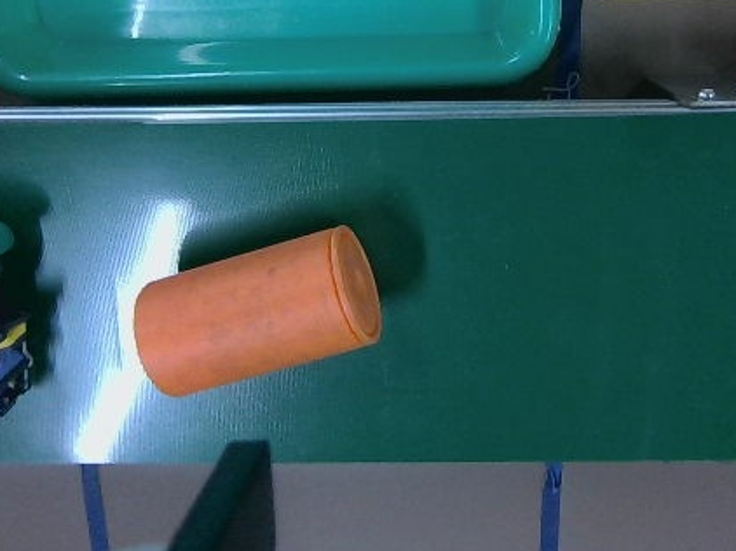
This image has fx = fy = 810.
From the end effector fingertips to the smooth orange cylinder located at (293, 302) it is 6 inches.
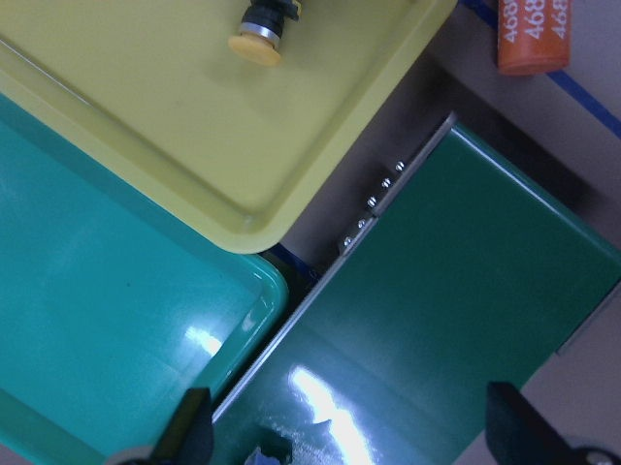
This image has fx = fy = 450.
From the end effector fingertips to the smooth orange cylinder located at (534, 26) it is 10 inches.
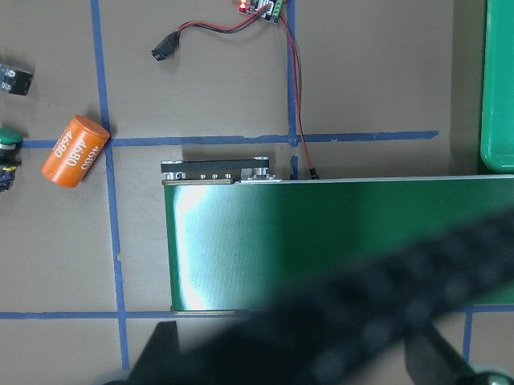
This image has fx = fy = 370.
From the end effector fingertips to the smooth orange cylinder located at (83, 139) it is 15 inches.
